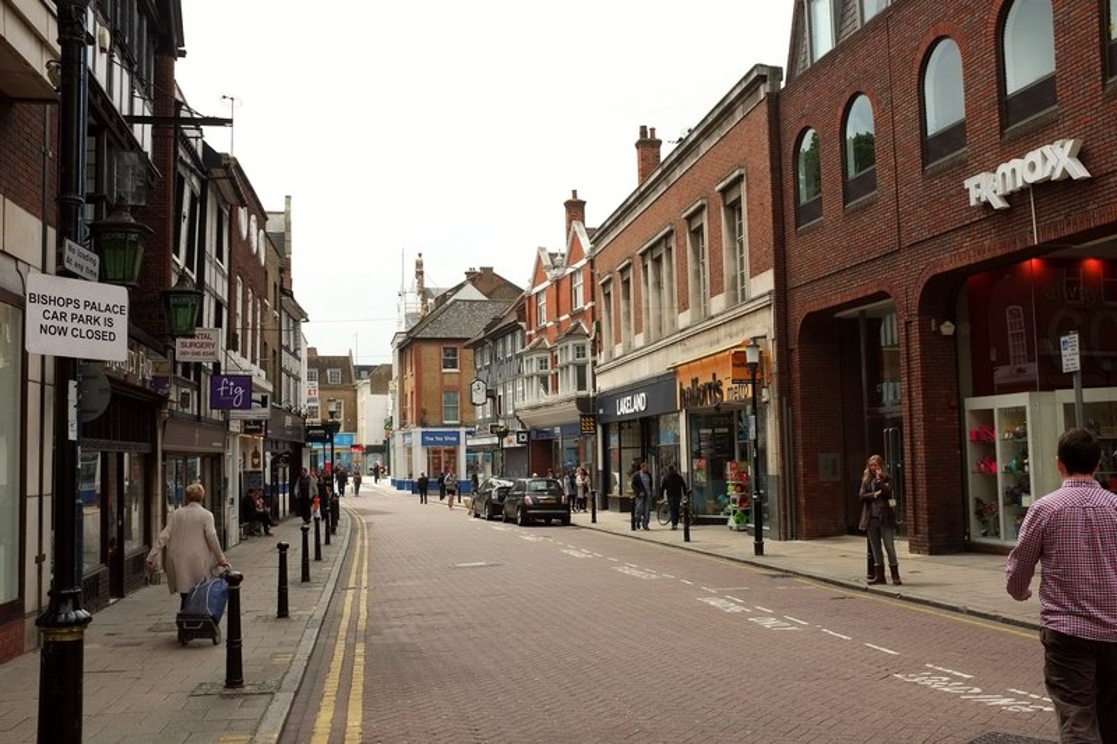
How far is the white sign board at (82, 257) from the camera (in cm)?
628.5
